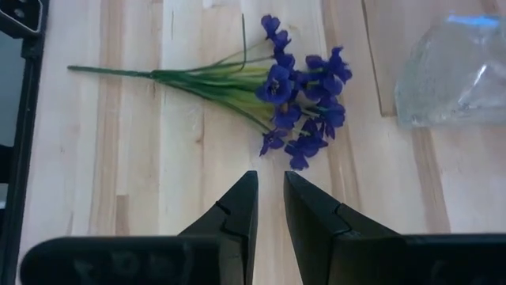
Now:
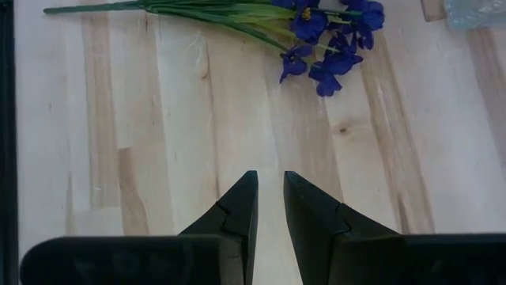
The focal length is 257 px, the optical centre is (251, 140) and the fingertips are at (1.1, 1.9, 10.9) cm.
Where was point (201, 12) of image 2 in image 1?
[200, 90]
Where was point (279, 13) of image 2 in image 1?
[262, 102]
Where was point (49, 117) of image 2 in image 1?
[59, 160]
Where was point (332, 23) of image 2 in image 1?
[305, 114]
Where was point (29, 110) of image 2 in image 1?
[43, 152]
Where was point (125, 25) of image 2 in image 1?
[136, 89]
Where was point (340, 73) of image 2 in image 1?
[308, 154]
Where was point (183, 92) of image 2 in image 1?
[179, 151]
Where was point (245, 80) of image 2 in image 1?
[232, 148]
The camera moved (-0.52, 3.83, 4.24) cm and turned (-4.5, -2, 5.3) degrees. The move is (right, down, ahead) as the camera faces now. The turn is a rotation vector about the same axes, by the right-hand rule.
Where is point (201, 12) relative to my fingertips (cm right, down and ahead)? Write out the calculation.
Match in image 1: (200, 90)
Lens distortion: small
With the camera's turn undone = (200, 90) rotated by (4.5, 2, -5.3) degrees = (203, 74)
Parallax in y = 74 - 12 = 62 px
Pixels from centre = 74 - 140 = -66 px
Depth = (focal length * move down - pixels from centre * move ahead) / parallax = (257 * 3.83 - (-66) * 4.24) / 62 = (984.31 - (-279.84)) / 62 = 1264.15 / 62 = 20.4 cm
Right of the camera = (x - centre x) * depth / focal length = (201 - 251) * 20.4 / 257 = -4.0 cm
Down from the camera = (y - centre y) * depth / focal length = (12 - 140) * 20.4 / 257 = -10.2 cm
Offset = (right, down, depth) - fingertips = (-4.0, -10.2, 20.4) - (1.1, 1.9, 10.9) = (-5.1, -12.1, 9.5) cm
Between the fingers? no
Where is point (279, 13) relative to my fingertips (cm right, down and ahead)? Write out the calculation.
Match in image 1: (262, 102)
Lens distortion: small
With the camera's turn undone = (262, 102) rotated by (4.5, 2, -5.3) degrees = (267, 80)
Parallax in y = 80 - 13 = 67 px
Pixels from centre = 80 - 140 = -60 px
Depth = (focal length * move down - pixels from centre * move ahead) / parallax = (257 * 3.83 - (-60) * 4.24) / 67 = (984.31 - (-254.4)) / 67 = 1238.71 / 67 = 18.5 cm
Right of the camera ~ 2.0 cm
Down from the camera ~ -9.3 cm
Offset = (right, down, depth) - fingertips = (2.0, -9.3, 18.5) - (1.1, 1.9, 10.9) = (0.9, -11.2, 7.6) cm
Between the fingers? no
